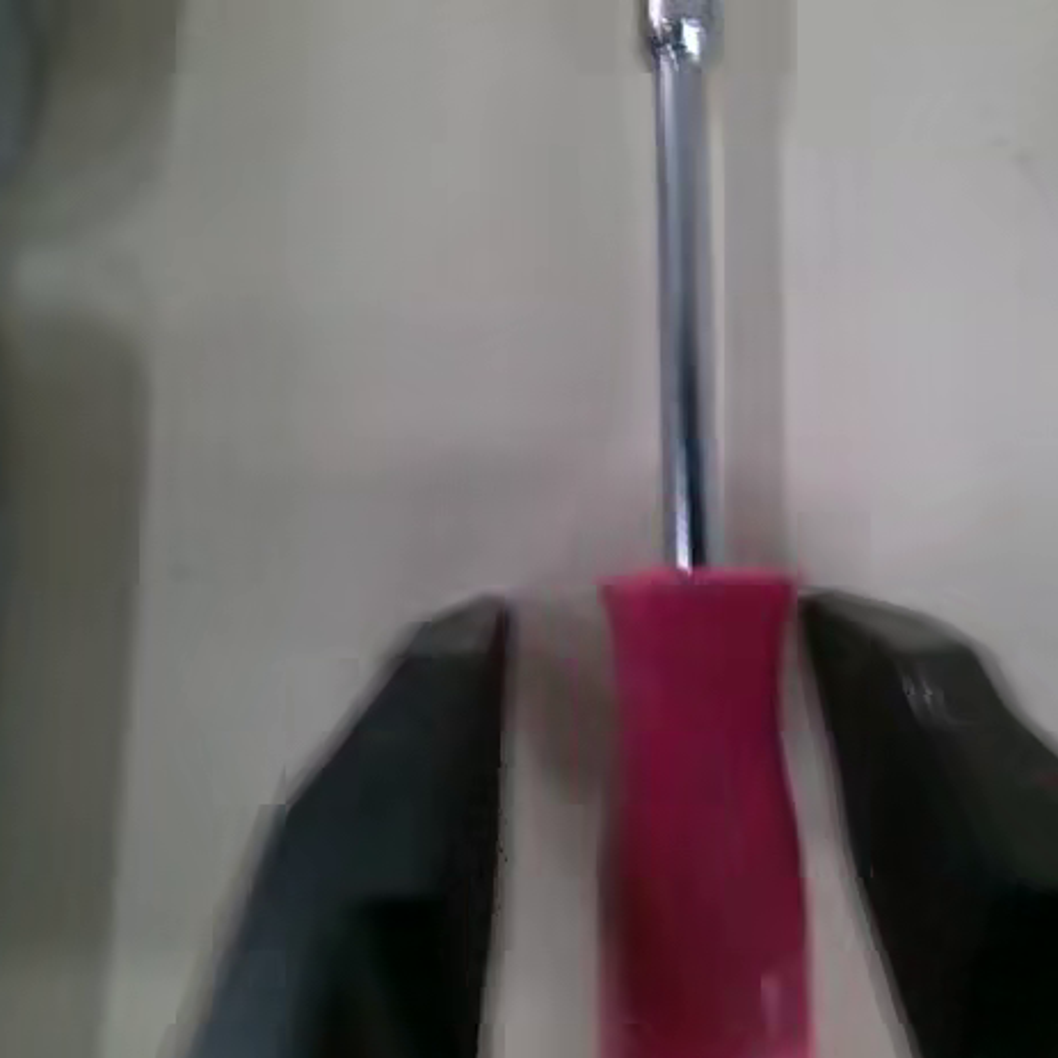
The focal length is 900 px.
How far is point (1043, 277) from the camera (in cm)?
10.1
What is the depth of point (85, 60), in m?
0.109
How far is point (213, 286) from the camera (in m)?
0.107
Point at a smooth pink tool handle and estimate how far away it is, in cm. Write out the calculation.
Pixel: (707, 1018)
Opposite edges: (608, 834), (796, 834)
Apparent size = 796 − 608 = 188 px
Real size ≈ 1.8 cm
Depth = focal length × real size / apparent size = 900 × 1.8 / 188 = 8.6 cm
